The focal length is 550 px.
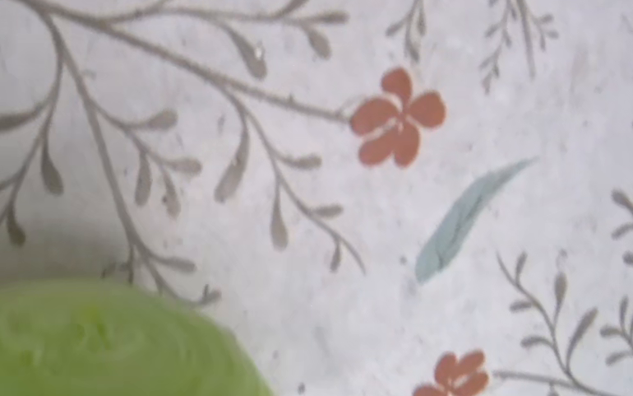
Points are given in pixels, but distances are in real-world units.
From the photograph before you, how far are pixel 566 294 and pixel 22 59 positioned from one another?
0.13 meters

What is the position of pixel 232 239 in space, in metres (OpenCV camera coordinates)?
(-0.016, 0.007, 0.102)

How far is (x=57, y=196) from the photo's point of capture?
82 mm

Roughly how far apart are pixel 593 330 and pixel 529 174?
0.162 ft

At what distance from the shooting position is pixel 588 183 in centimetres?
14.6

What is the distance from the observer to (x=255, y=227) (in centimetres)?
10.4

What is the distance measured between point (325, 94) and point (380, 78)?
0.43 inches

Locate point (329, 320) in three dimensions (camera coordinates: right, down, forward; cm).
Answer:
(0.1, 2.3, 12.0)

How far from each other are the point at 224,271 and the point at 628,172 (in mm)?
94

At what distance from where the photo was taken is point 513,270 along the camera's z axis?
0.469 feet

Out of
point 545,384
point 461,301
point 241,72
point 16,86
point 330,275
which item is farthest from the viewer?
point 545,384

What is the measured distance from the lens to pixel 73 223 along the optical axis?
0.09 metres

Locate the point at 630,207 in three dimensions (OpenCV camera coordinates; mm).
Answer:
(64, 2, 155)

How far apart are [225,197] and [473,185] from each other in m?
0.05

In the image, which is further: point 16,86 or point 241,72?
point 241,72

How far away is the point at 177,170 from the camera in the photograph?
0.09 metres

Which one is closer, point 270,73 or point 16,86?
point 16,86

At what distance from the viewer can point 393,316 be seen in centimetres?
12.9

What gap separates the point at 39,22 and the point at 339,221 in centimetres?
6.5

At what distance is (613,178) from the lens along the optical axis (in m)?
0.15

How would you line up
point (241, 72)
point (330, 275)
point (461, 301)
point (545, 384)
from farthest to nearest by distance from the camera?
point (545, 384), point (461, 301), point (330, 275), point (241, 72)

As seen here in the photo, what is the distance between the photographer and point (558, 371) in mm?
163

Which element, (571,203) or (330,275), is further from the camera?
(571,203)
